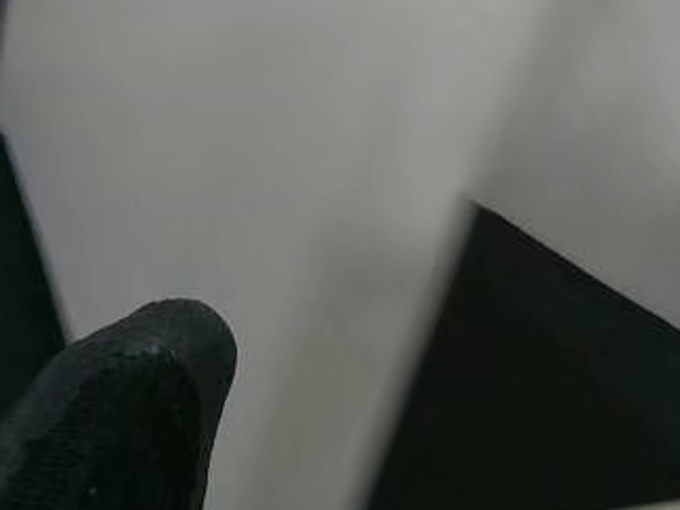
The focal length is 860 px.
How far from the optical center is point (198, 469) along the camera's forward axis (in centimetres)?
9.2

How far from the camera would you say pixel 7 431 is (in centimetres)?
7.5

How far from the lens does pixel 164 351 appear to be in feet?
0.286

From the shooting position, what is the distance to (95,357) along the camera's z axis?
0.275 feet

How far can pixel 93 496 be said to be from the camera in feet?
0.230

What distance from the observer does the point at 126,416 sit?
0.078 metres
